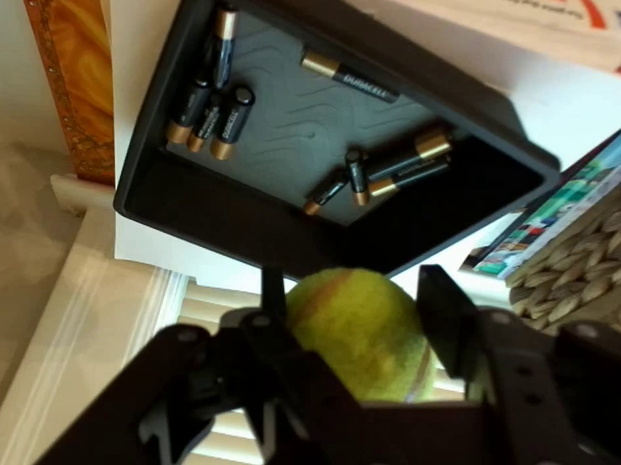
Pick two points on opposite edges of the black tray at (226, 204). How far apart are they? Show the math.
Real size ≈ 17.4 cm
Opposite edges: (153, 78), (509, 209)
Size in pixels = √((509 - 153)² + (209 - 78)²) = 379 px
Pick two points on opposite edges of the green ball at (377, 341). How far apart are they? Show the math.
Real size ≈ 5.1 cm
Opposite edges: (309, 276), (429, 391)
Size in pixels = √((429 - 309)² + (391 - 276)²) = 166 px
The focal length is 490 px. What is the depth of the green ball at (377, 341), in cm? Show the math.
Distance from the camera = focal length × real size / size in pixels = 490 × 5.1 / 166 = 15.1 cm
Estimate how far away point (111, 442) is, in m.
0.085
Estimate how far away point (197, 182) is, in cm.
31.2
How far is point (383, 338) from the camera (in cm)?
14.6
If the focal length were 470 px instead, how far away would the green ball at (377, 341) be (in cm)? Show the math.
Distance from the camera = focal length × real size / size in pixels = 470 × 5.1 / 166 = 14.4 cm
